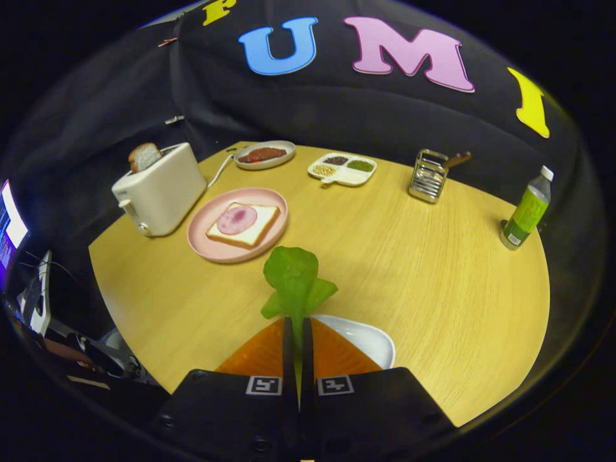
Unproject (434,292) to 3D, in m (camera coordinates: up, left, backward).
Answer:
(-0.099, -0.182, -0.249)

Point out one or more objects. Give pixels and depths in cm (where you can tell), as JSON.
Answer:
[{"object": "ham-topped bread slice", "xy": [242, 224], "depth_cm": 35.0}, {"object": "white tray", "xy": [366, 337], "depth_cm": 21.1}, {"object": "leafy green lettuce", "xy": [295, 282]}, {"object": "white toaster", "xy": [160, 189], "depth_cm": 34.1}]

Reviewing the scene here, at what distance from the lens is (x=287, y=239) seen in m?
0.36

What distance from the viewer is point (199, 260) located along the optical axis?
0.33 meters

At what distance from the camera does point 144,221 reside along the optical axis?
35.0 centimetres

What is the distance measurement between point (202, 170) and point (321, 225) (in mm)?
510

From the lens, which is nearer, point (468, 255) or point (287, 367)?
point (287, 367)

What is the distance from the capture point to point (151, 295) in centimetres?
28.1

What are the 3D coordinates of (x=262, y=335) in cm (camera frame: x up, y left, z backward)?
(-7.4, 2.8, -11.3)

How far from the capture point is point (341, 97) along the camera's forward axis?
509 millimetres

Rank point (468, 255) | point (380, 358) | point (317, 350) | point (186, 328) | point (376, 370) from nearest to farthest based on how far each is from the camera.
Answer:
point (376, 370), point (317, 350), point (380, 358), point (186, 328), point (468, 255)

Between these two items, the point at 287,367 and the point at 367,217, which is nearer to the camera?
the point at 287,367

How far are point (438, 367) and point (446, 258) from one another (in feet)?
0.65

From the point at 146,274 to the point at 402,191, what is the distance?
22.73 inches

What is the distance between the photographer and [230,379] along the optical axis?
2.31 inches

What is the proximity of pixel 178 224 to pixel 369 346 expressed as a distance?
45.3cm

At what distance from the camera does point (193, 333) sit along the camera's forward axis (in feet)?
0.76

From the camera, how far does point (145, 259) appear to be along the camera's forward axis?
0.34 meters
